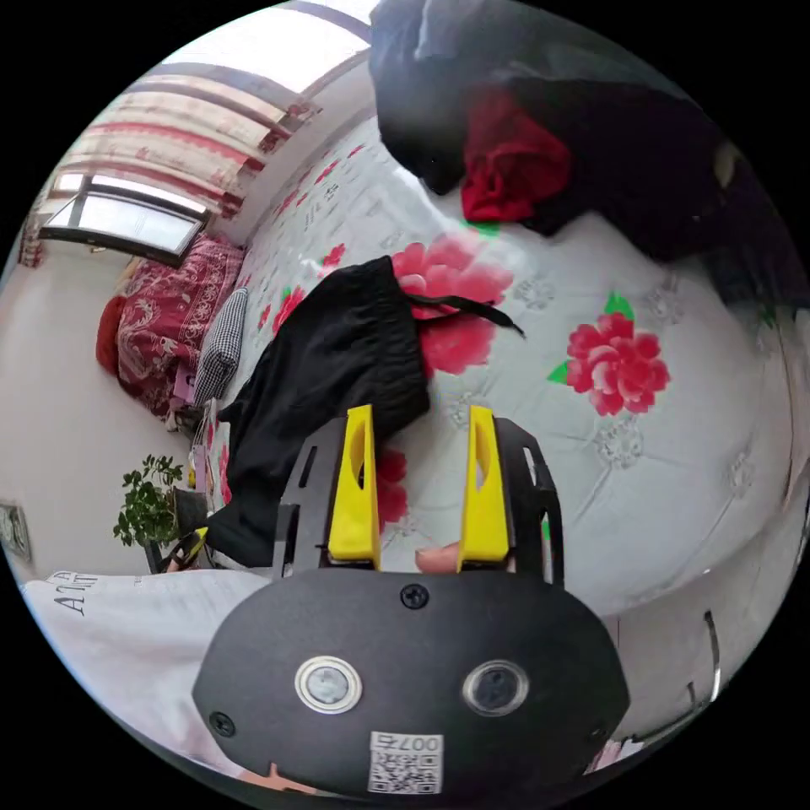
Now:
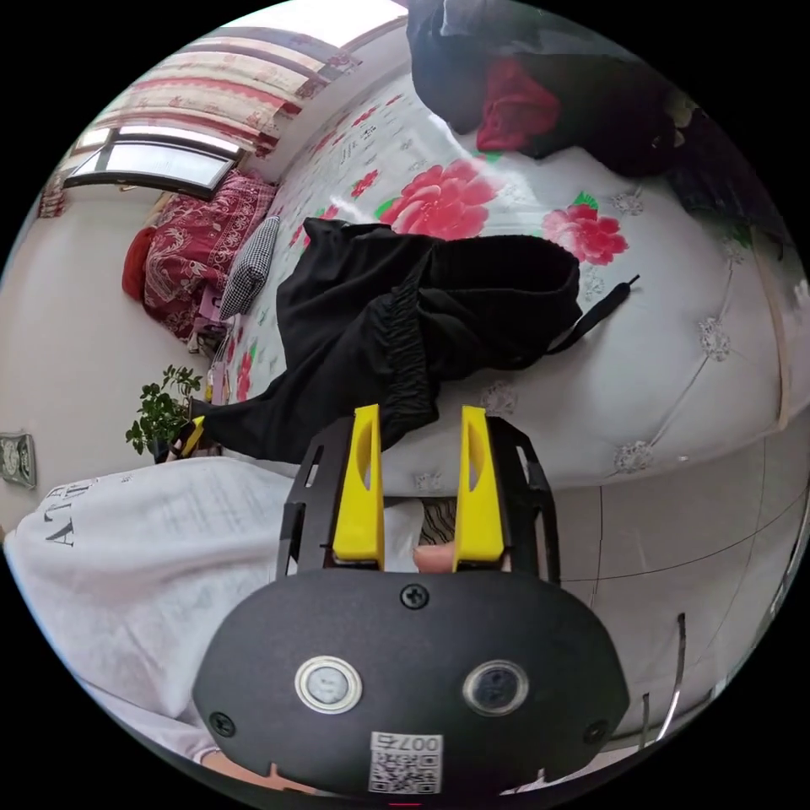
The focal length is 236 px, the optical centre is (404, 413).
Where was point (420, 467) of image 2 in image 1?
hidden
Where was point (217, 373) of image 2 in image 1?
[198, 457]
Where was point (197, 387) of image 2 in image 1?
[179, 476]
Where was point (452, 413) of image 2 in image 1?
hidden
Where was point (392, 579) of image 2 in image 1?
on the gripper
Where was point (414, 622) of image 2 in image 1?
on the gripper
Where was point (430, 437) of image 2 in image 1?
hidden
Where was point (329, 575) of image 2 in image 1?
on the gripper
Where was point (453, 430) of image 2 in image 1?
hidden
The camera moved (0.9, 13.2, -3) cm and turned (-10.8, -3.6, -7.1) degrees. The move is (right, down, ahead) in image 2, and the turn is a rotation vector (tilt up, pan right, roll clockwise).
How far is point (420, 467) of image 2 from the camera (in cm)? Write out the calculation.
Same point in image 1: hidden, so can't triangulate
Depth ≈ 25.9 cm
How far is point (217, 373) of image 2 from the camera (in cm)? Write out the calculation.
Same point in image 1: (198, 457)
Lens distortion: too large to triangulate
Depth ≈ 105.7 cm
